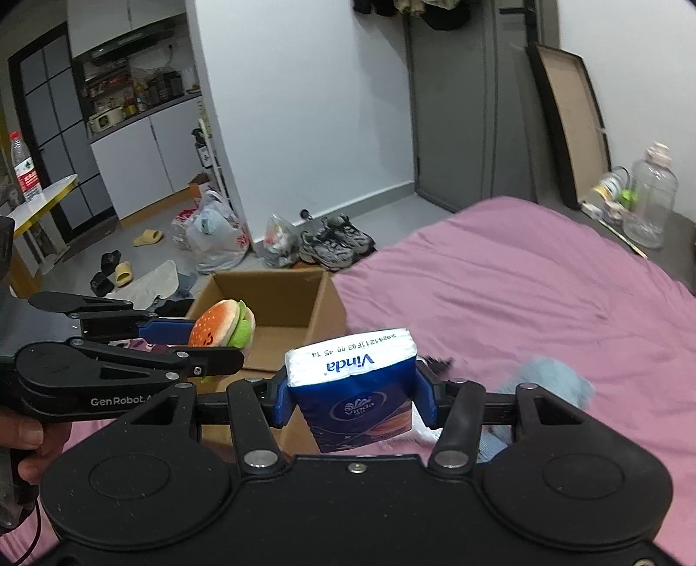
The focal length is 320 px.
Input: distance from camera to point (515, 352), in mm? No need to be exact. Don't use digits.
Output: three hundred forty millimetres
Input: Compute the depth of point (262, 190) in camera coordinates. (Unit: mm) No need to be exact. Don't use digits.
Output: one thousand two hundred sixty-five millimetres
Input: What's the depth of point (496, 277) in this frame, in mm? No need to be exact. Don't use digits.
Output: four hundred thirty-eight millimetres
